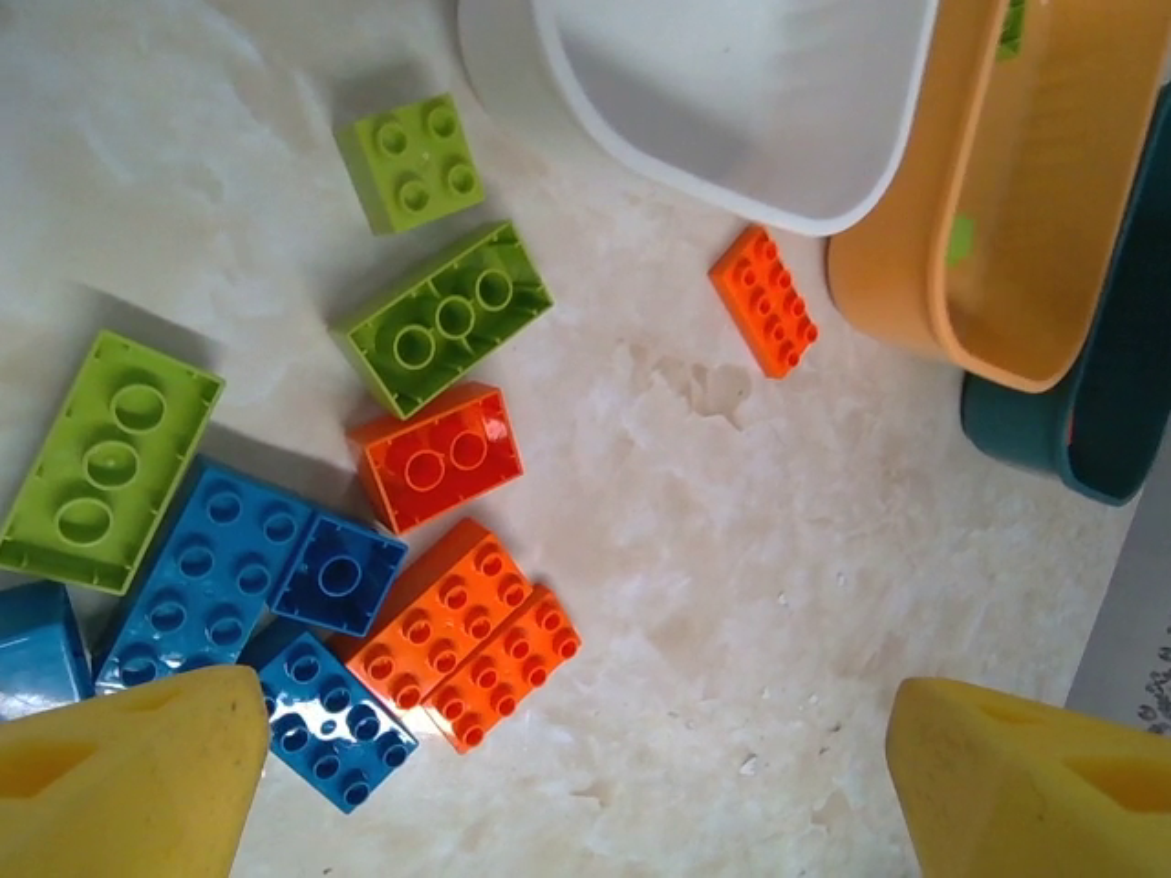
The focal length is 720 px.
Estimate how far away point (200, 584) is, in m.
0.195
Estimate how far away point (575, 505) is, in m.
0.290
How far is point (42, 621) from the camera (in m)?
0.169
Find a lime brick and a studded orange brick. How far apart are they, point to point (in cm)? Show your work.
Lime brick: pixel (99, 485), depth ≈ 18.3 cm
Studded orange brick: pixel (461, 589), depth ≈ 24.2 cm
Offset in the image plane ≈ 9.2 cm
Depth offset = 24.2 - 18.3 = 5.9 cm
Straight-line distance = √(offset in the image plane² + depth offset²) = √(9.2² + 5.9²) = 10.9 cm
